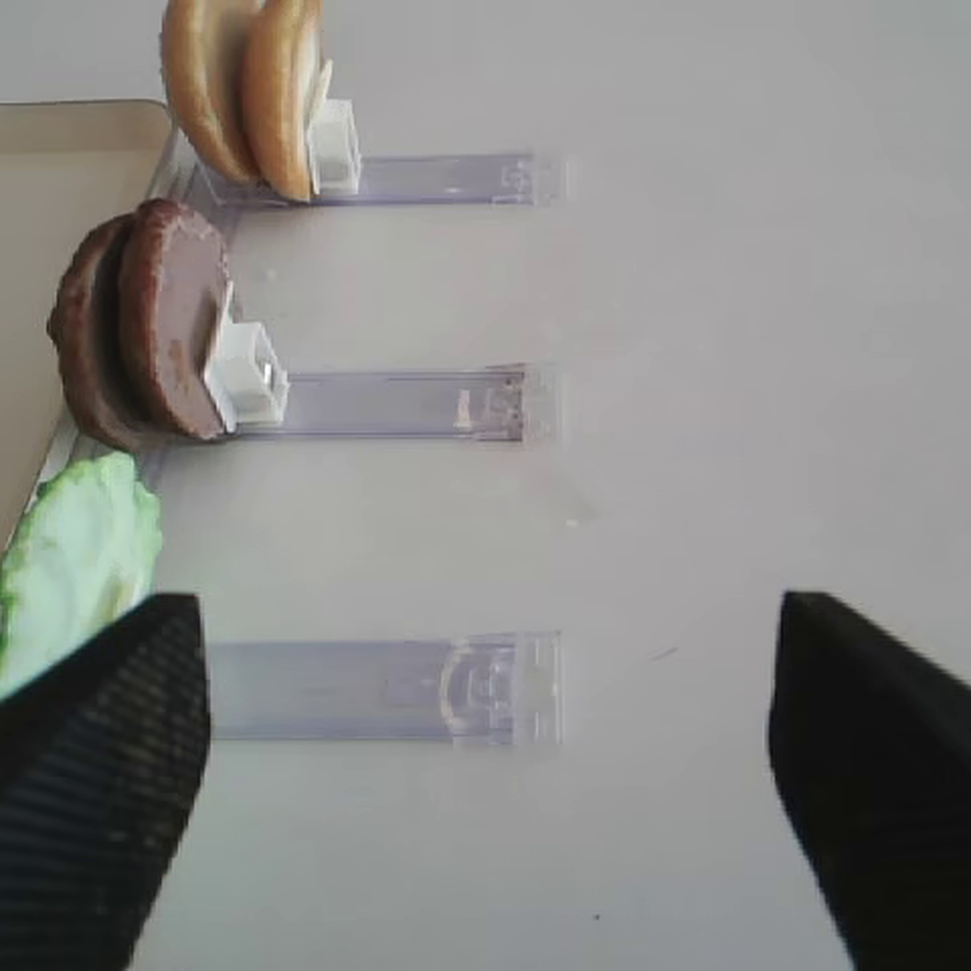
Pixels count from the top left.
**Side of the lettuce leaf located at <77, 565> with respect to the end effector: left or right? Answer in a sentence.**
The lettuce leaf located at <77, 565> is positioned to the gripper's left.

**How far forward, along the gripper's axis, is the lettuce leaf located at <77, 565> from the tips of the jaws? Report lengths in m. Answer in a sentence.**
In the gripper's forward direction, the gap from the tips to the lettuce leaf located at <77, 565> measures 0.147 m.

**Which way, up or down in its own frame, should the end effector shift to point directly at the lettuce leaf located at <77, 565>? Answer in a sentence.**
For pointing at the lettuce leaf located at <77, 565>, the required vertical shift in the gripper's own frame is down.

